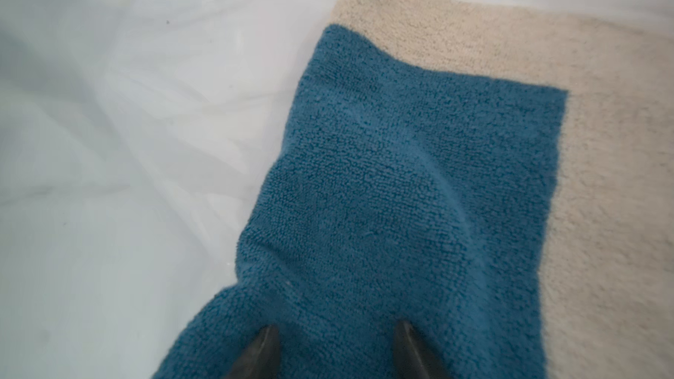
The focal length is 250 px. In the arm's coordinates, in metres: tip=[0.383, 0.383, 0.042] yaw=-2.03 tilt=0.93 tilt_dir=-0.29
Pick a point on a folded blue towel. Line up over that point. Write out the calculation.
Folded blue towel: at (394, 203)
Spot straight below the gripper: (340, 339)
Gap right in the picture: about 0.024 m
Gap up in the picture: about 0.050 m
Picture right, in the arm's axes = (cos(yaw), sin(yaw)) = (cos(-2.03), sin(-2.03)) = (-0.443, -0.896)
Picture up, in the arm's axes = (-sin(yaw), cos(yaw)) = (0.896, -0.443)
Move = gap right * picture right + gap up * picture up = 0.024 * (-0.443, -0.896) + 0.050 * (0.896, -0.443) = (0.034, -0.044) m
Target = tip + move = (0.383, 0.383) + (0.034, -0.044) = (0.417, 0.339) m
Length of the move = sqrt(0.034^2 + (-0.044)^2) = 0.056 m
Already lined up (within 0.02 m)? 0.056 >= 0.02, so no
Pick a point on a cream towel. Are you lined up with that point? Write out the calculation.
Cream towel: at (608, 165)
Spot straight below the gripper: (340, 339)
Gap right in the picture: about 0.113 m
Gap up in the picture: about 0.062 m
Picture right, in the arm's axes = (cos(yaw), sin(yaw)) = (cos(-2.03), sin(-2.03)) = (-0.443, -0.896)
Picture up, in the arm's axes = (-sin(yaw), cos(yaw)) = (0.896, -0.443)
Move = gap right * picture right + gap up * picture up = 0.113 * (-0.443, -0.896) + 0.062 * (0.896, -0.443) = (0.005, -0.129) m
Target = tip + move = (0.383, 0.383) + (0.005, -0.129) = (0.388, 0.254) m
Length of the move = sqrt(0.005^2 + (-0.129)^2) = 0.129 m
Lined up (within 0.02 m)? 0.129 >= 0.02, so no
